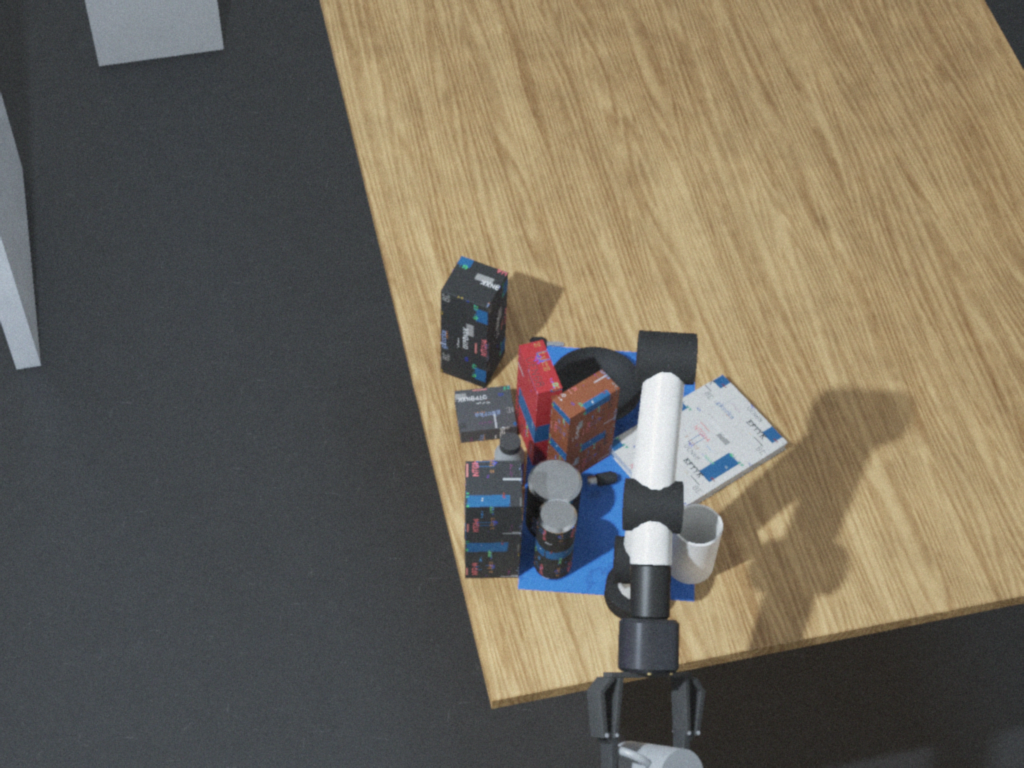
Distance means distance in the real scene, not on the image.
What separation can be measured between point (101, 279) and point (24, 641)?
82.4cm

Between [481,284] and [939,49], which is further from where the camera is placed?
[939,49]

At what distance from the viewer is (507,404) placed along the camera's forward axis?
2584 millimetres

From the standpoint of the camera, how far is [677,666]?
208.7cm

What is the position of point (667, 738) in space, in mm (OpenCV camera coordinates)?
(268, 612, 3043)

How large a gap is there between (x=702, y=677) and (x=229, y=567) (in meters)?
0.88

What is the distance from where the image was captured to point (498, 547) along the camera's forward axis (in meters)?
2.38

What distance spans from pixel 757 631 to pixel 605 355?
49.2 cm

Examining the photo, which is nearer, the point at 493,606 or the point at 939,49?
the point at 493,606

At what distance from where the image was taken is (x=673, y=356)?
209.2cm

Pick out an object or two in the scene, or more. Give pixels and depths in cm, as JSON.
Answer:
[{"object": "plug", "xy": [602, 479], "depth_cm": 252.5}, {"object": "mug", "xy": [696, 544], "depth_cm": 236.7}]

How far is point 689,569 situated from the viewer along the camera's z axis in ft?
7.93

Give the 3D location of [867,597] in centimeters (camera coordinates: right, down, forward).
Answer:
(49.3, 29.6, 244.7)

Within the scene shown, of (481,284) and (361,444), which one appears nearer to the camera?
(481,284)

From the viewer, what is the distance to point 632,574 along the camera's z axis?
209.7 cm

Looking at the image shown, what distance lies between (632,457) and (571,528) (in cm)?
24.0

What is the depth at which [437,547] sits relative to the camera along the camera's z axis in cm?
325.2

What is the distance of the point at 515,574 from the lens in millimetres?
2440
